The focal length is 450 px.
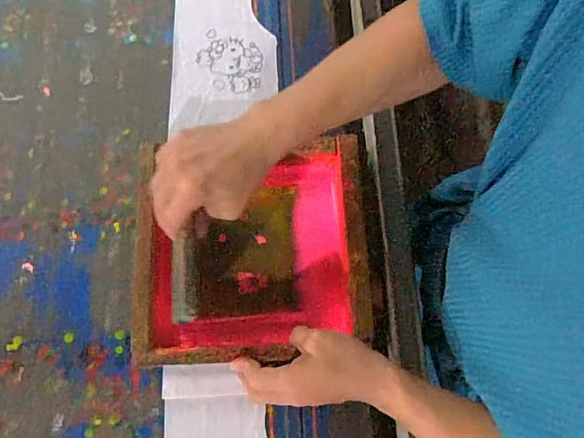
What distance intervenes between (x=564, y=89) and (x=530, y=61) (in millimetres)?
41

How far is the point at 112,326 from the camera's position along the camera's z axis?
503 millimetres

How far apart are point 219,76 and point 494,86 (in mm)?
335

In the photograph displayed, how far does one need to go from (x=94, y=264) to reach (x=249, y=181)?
0.244m

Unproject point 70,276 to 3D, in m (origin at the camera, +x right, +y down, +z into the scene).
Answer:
(-0.256, 0.067, 0.518)

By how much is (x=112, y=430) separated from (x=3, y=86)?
448 millimetres

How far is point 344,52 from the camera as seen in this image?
415mm

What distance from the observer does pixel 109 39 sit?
0.595m

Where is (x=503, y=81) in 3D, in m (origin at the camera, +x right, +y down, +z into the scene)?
(0.200, -0.130, 0.424)

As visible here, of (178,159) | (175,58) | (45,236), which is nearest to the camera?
(178,159)

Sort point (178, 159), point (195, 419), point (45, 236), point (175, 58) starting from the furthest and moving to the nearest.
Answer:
point (175, 58), point (45, 236), point (195, 419), point (178, 159)

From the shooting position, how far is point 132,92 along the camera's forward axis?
570 mm

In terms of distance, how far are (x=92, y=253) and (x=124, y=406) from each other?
0.175 meters

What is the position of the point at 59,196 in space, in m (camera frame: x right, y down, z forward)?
(-0.280, -0.027, 0.539)

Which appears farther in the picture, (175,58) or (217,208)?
(175,58)

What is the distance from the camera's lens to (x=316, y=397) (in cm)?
41.1

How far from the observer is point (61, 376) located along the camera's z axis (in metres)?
0.488

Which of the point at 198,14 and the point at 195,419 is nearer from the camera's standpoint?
the point at 195,419

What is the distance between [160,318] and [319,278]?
178mm

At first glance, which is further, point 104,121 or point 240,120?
point 104,121

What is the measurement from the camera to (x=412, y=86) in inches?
17.05

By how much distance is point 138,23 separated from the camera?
1.971ft

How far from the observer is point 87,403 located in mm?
480
